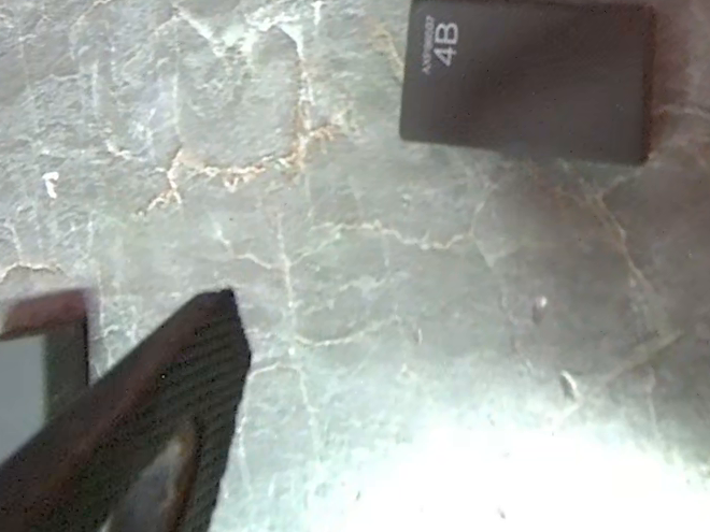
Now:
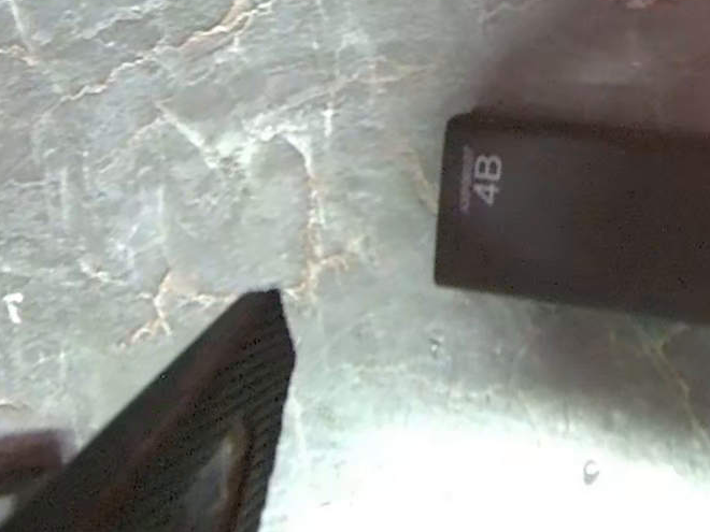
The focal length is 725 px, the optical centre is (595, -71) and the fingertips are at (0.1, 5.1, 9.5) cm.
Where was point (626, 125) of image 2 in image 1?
[572, 1]
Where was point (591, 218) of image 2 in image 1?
[538, 75]
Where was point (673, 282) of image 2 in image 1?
[610, 130]
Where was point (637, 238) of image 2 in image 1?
[578, 93]
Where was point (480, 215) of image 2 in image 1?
[439, 75]
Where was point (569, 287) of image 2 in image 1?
[517, 136]
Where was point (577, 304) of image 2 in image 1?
[526, 156]
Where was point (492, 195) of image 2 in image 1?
[450, 57]
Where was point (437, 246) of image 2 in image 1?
[402, 106]
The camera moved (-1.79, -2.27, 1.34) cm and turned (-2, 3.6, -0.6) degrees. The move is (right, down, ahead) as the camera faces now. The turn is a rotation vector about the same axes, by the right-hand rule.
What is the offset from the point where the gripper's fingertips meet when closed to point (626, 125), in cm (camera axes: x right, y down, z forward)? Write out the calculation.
In image 1: (572, 1)
Lens distortion: small
Without the rotation = (572, 1) rotated by (2, -3.6, 0.6) degrees = (526, -25)
Parallax in y = -25 - 125 = -150 px
Pixels from centre = -25 - (-71) = 46 px
Depth = (focal length × move down - pixels from centre × move ahead) / parallax = (725 × (-2.27) - 46 × 1.34) / (-150) = (-1645.75 - 61.64) / (-150) = -1707.39 / (-150) = 11.4 cm
Right of the camera ≈ 0.5 cm
Down from the camera ≈ 2.9 cm
Offset = (right, down, depth) - fingertips = (0.5, 2.9, 11.4) - (0.1, 5.1, 9.5) = (0.4, -2.2, 1.9) cm
Between the fingers? no
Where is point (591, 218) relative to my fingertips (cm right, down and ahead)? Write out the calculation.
In image 1: (538, 75)
Lens distortion: small
Without the rotation = (538, 75) rotated by (2, -3.6, 0.6) degrees = (491, 49)
Parallax in y = 49 - 218 = -169 px
Pixels from centre = 49 - (-71) = 120 px
Depth = (focal length × move down - pixels from centre × move ahead) / parallax = (725 × (-2.27) - 120 × 1.34) / (-169) = (-1645.75 - 160.8) / (-169) = -1806.55 / (-169) = 10.7 cm
Right of the camera ≈ 0.0 cm
Down from the camera ≈ 4.0 cm
Offset = (right, down, depth) - fingertips = (0.0, 4.0, 10.7) - (0.1, 5.1, 9.5) = (-0.1, -1.1, 1.2) cm
Between the fingers? no
